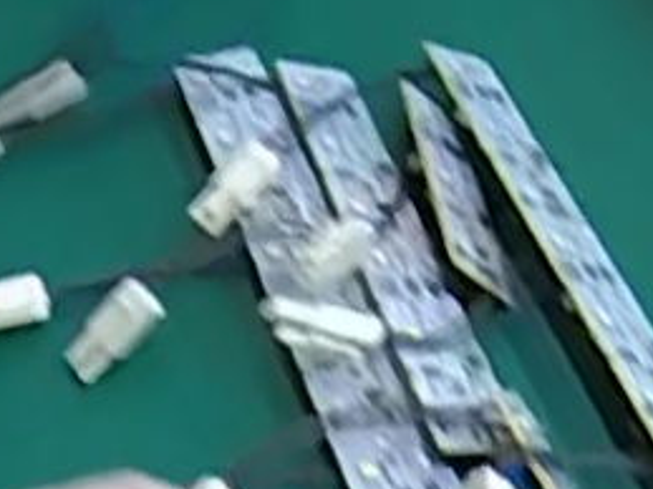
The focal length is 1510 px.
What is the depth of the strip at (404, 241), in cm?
38.3
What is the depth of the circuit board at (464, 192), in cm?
39.3
